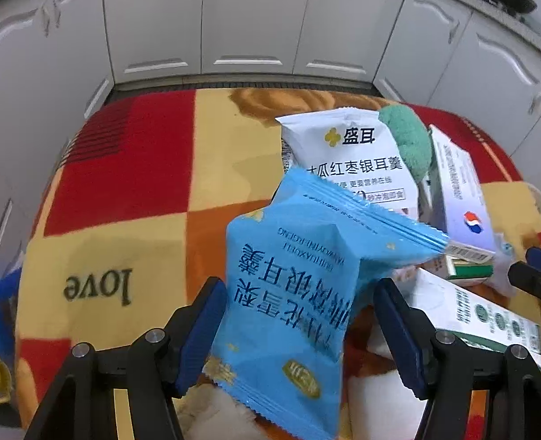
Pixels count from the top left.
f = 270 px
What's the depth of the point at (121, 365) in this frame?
66 millimeters
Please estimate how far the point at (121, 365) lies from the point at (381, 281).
101 millimeters
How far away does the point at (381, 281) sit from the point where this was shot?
103 millimeters
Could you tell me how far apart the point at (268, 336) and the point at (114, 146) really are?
217 millimeters
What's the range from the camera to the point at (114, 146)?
220 millimeters
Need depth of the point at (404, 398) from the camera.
102 millimeters
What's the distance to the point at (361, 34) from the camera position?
1072 millimeters
